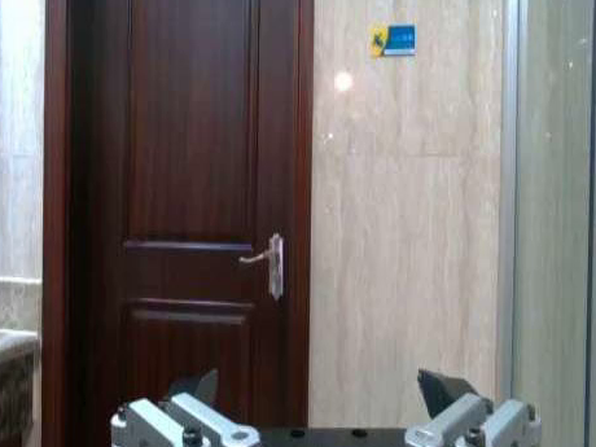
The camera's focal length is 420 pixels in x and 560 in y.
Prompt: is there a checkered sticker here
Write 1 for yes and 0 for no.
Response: 0

Prompt: Checking: how far is the blue wall sticker from my camera right now (feet)?
Response: 3.9

Prompt: Distance from camera to the spot at (456, 341): does it exceed 1.6 ft? Write 1 for yes and 0 for no.
Response: 1

Prompt: What's the spatial distance between the spot at (219, 227) and the spot at (527, 121) (feet)?
Response: 2.9

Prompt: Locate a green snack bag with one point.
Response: not in view

